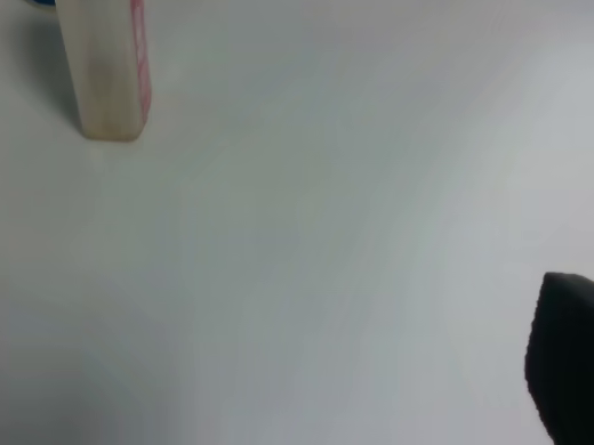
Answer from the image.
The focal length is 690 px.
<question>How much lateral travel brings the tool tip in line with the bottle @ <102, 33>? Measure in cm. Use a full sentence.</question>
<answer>The sideways correction needed to align the end effector with the bottle @ <102, 33> is 6.8 centimeters left.</answer>
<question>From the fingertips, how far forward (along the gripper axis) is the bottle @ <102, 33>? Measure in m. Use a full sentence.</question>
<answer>Along where the gripper points, the separation between its tips and the bottle @ <102, 33> is 0.262 meters.</answer>
